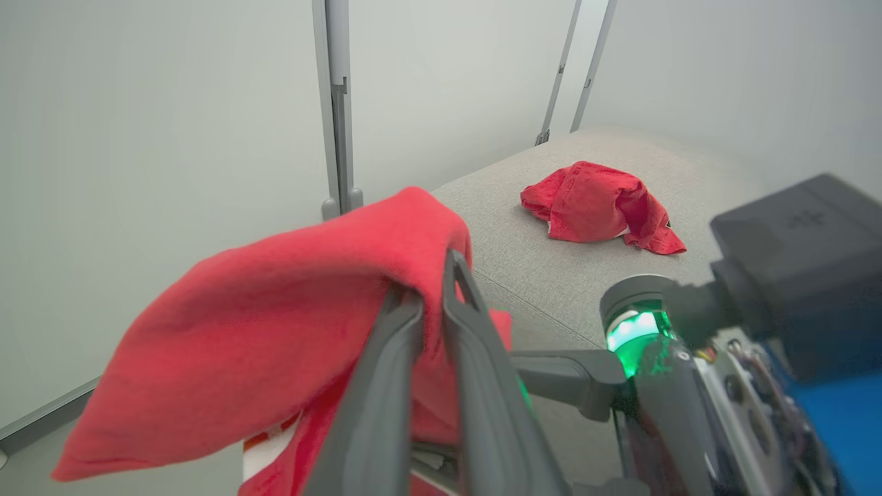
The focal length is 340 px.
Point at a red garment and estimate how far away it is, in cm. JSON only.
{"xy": [592, 200], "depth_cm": 43.8}
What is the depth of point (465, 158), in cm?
116.0
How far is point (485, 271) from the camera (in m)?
0.462
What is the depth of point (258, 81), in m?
0.566
